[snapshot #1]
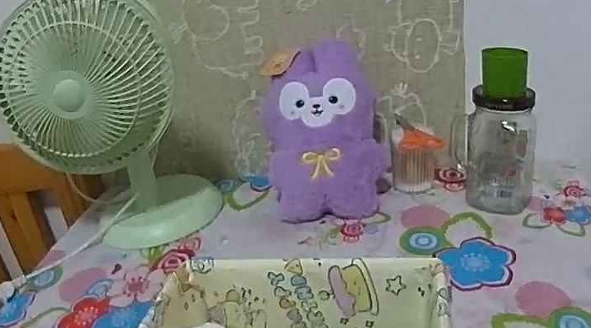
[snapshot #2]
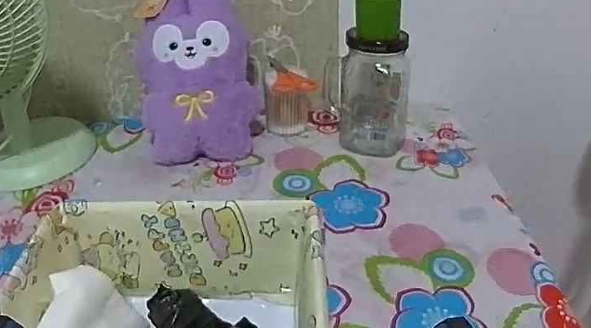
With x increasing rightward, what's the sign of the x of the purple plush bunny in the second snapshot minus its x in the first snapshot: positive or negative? negative
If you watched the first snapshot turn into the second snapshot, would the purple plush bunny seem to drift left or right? left
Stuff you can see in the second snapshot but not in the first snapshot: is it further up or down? down
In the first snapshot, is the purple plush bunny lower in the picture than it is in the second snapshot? yes
